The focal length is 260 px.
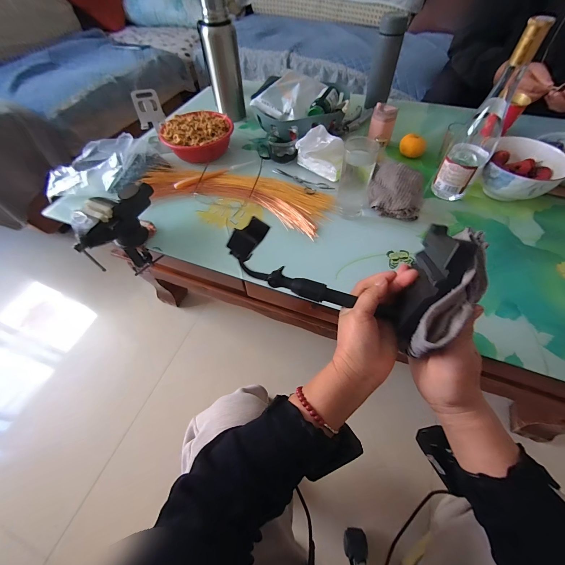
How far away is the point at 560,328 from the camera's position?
15.50 inches

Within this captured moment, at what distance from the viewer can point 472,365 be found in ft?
0.800

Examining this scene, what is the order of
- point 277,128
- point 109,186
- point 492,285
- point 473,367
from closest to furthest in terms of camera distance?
point 473,367
point 492,285
point 109,186
point 277,128

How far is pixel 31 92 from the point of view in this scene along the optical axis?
1.037 meters

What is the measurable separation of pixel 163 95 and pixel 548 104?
145.8 centimetres

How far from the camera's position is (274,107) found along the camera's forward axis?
0.654m

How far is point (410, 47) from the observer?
1.144 meters

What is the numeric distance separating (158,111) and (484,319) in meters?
0.840

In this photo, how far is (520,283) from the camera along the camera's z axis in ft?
1.408

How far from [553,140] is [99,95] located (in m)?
1.483

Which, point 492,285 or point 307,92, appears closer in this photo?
point 492,285

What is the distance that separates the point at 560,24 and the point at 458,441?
1.119 meters

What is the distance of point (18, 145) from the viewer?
2.851 ft

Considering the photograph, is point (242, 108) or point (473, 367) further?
point (242, 108)

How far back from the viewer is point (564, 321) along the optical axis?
401 millimetres

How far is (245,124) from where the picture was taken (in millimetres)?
792

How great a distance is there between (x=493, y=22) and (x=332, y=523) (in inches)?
56.74

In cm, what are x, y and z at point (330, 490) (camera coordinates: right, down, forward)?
(12.3, 53.7, 68.2)

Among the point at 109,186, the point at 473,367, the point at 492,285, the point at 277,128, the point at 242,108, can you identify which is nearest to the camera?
the point at 473,367

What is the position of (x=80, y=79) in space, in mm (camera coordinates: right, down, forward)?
(-812, -816, 1063)

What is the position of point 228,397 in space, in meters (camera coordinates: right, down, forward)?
(-0.077, 0.163, 0.373)

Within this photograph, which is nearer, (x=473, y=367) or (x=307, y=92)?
(x=473, y=367)

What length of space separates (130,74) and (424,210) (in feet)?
4.367
